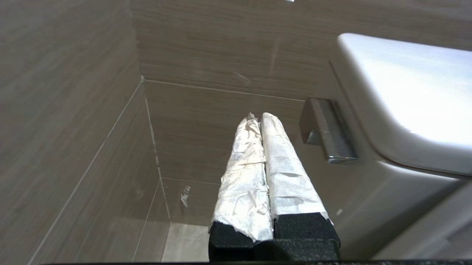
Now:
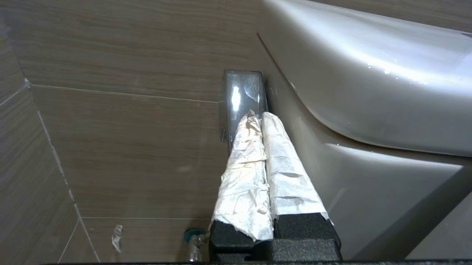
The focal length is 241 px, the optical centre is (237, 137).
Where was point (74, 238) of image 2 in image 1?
[157, 192]
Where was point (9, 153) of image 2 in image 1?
[136, 130]
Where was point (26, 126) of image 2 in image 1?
[142, 112]
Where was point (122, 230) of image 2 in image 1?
[190, 190]
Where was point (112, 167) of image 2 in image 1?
[189, 142]
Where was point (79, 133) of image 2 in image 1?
[171, 117]
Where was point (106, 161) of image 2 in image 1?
[185, 137]
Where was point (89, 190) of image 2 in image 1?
[170, 157]
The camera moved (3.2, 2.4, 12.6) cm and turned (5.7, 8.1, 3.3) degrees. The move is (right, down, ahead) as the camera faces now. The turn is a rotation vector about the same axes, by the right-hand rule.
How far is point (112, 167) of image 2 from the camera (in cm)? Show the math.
In image 1: (189, 142)
Lens distortion: small
Without the rotation = (189, 142) rotated by (-5.7, -8.1, -3.3) degrees = (153, 171)
Shift in x = 153 - 112 = 41 px
Pixels from centre = 153 - 237 = -84 px
Depth = (focal length * move right - pixels from centre * move ahead) / shift = (241 * 3.2 - (-84) * 12.6) / 41 = (771.2 - (-1058.4)) / 41 = 1829.6 / 41 = 44.6 cm
